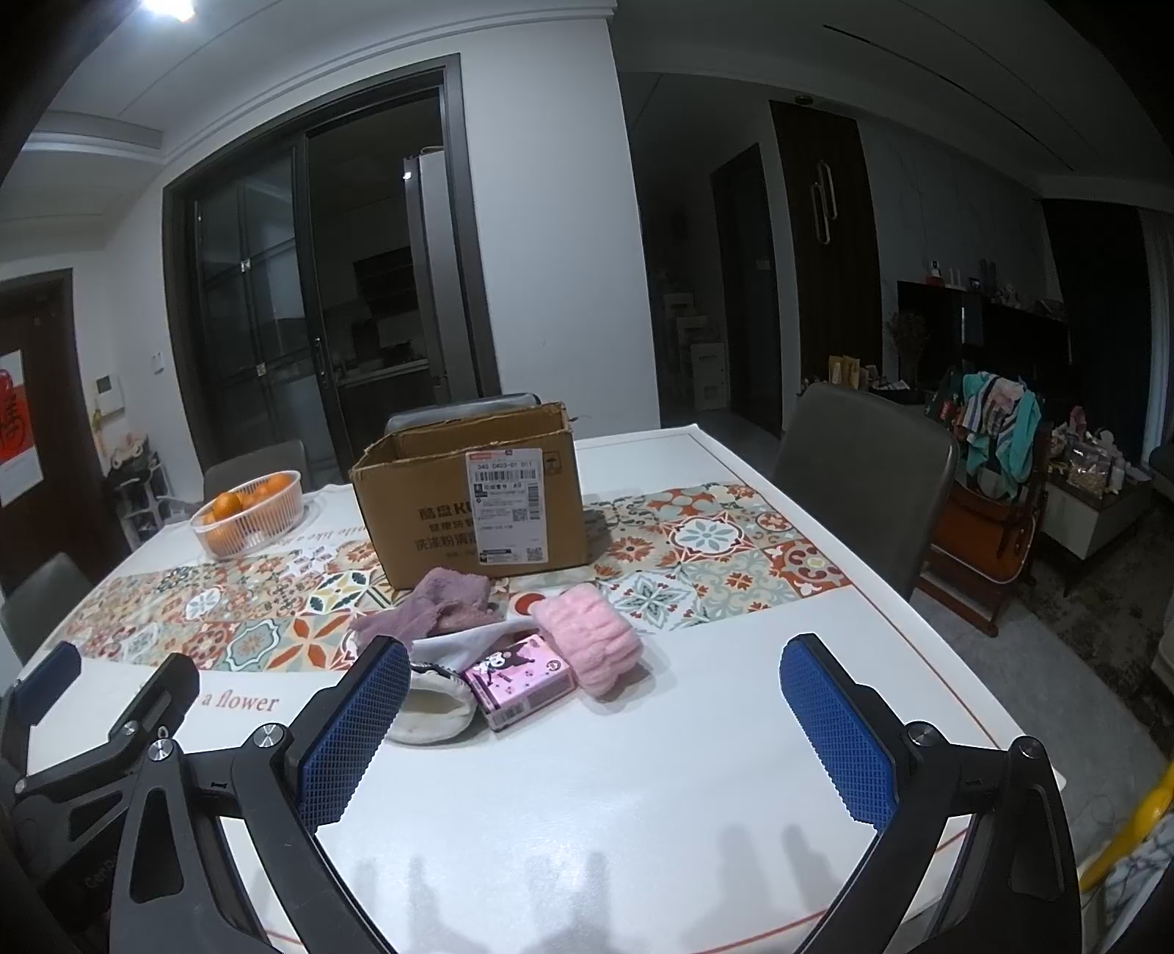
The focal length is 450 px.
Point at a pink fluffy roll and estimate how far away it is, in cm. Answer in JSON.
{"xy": [591, 639], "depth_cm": 30.5}
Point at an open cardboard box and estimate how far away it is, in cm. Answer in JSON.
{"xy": [474, 496], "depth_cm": 43.5}
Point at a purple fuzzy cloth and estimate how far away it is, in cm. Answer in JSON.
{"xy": [441, 606], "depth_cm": 33.7}
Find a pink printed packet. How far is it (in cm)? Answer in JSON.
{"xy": [522, 679], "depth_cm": 30.5}
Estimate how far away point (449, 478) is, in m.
0.42
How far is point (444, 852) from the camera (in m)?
0.20
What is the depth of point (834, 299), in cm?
226.4
